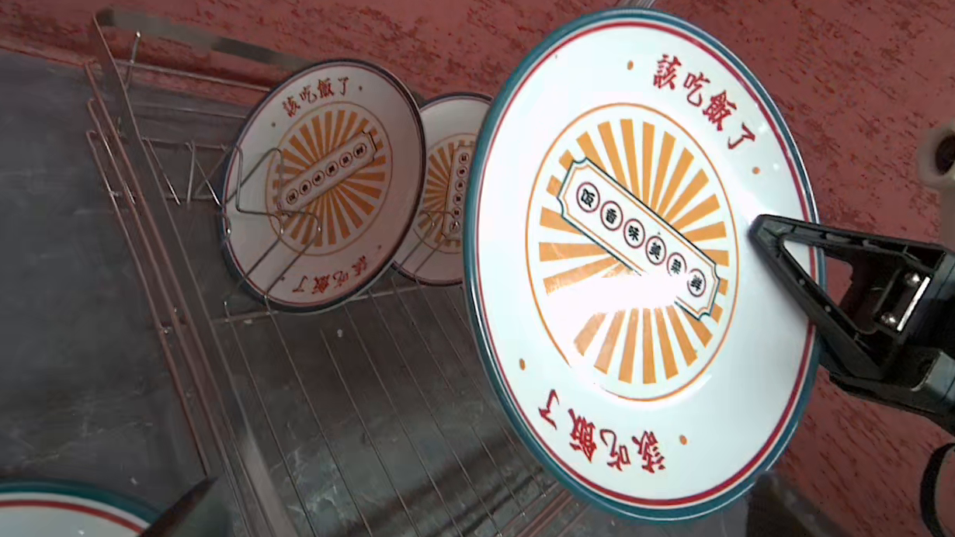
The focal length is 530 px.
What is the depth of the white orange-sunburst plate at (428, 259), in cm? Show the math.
Physical size ≈ 17.6 cm
Edges: (426, 283), (454, 94)
Size in the image = √((454 - 426)² + (283 - 94)²) = 191 px
Depth = focal length · physical size / size in the image = 530 · 17.6 / 191 = 48.8 cm
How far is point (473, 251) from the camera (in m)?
0.180
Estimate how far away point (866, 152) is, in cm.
64.2
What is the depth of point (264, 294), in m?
0.367
